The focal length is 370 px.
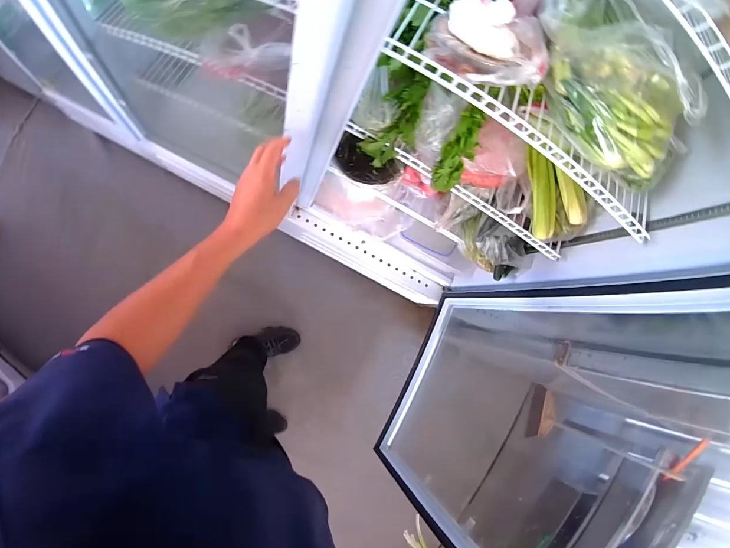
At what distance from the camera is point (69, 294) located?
55.66 inches

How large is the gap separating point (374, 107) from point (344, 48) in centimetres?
19.7

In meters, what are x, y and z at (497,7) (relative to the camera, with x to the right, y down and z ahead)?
(0.177, -0.321, 0.339)

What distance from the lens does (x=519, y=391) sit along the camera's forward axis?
1.506m

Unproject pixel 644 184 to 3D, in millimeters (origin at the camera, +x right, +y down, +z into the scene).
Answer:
(440, -127, 428)

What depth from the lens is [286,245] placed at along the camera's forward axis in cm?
134.6

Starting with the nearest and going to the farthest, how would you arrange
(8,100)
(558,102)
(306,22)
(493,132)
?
(306,22)
(558,102)
(493,132)
(8,100)

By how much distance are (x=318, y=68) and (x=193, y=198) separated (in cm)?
114.4

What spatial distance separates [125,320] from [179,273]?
80mm

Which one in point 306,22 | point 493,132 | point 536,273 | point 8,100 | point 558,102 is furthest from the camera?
point 8,100

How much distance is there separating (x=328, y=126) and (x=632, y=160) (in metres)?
0.467

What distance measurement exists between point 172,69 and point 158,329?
0.737 m

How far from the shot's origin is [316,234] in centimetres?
115.0

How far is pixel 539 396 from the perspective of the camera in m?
1.584

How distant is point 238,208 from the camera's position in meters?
0.419

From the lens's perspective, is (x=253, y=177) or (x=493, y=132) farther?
(x=493, y=132)

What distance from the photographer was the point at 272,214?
44.1 centimetres

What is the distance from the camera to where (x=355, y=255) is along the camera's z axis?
1.198 metres

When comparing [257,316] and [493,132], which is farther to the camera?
[257,316]

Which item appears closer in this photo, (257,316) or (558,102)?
(558,102)

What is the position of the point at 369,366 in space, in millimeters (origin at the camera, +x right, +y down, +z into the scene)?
(22, 391, 1514)

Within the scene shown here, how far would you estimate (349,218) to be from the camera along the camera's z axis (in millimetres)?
945

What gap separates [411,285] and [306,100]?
872 mm
